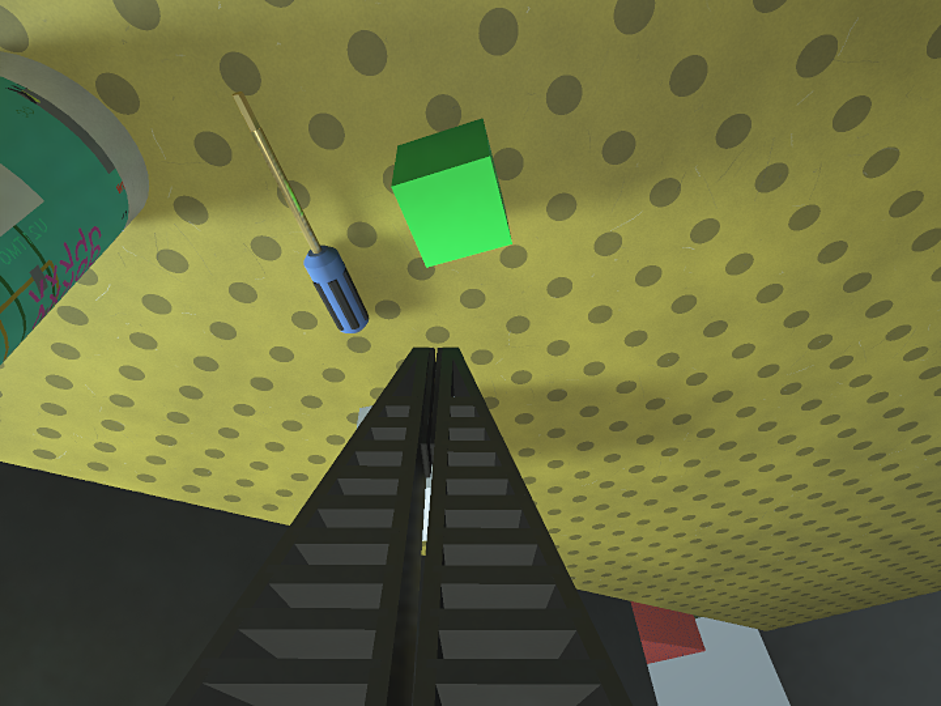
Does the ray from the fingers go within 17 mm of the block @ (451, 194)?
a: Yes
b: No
b: No
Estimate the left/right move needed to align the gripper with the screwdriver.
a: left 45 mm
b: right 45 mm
a: left 45 mm
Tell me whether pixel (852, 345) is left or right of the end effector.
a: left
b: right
b: right
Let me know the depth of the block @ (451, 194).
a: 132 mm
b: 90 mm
a: 132 mm
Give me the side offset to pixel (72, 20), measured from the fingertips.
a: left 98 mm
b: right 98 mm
a: left 98 mm
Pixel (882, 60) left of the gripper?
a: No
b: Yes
a: No
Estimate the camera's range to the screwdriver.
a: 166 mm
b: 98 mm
a: 166 mm
